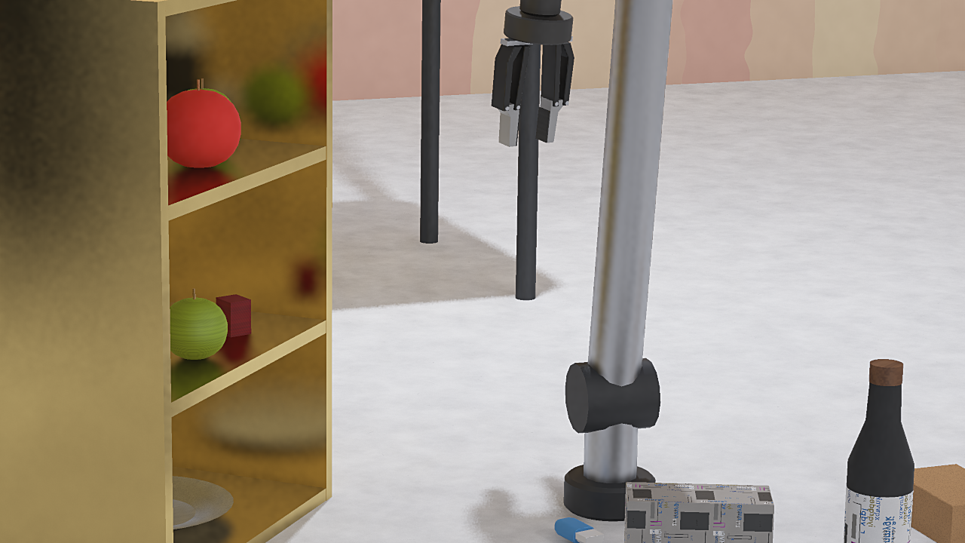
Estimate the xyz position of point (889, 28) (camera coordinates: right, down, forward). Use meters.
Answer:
(0.926, -0.554, 5.415)

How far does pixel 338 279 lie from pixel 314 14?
1.094m

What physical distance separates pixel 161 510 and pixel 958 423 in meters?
1.049

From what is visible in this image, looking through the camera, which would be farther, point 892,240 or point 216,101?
point 892,240

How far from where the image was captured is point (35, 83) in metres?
2.076

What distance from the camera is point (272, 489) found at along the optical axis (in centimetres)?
243.7

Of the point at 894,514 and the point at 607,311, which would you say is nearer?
the point at 894,514

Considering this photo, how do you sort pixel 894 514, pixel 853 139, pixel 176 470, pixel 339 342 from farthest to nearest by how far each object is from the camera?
pixel 853 139 > pixel 339 342 > pixel 176 470 > pixel 894 514

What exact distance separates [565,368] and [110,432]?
0.940 m

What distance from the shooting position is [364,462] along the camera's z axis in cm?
257.3

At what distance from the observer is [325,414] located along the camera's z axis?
2427 millimetres

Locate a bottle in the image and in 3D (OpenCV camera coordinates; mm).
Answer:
[880, 465], at (355, 173, 2120)

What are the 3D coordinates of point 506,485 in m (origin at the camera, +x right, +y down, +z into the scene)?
(0.025, 0.225, 2.506)

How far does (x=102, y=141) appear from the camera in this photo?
2.063 metres

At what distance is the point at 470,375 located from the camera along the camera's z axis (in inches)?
114.93

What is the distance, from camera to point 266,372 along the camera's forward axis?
244.2 centimetres

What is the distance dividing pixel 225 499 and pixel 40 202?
41.1 cm

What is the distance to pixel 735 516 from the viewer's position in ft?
7.243
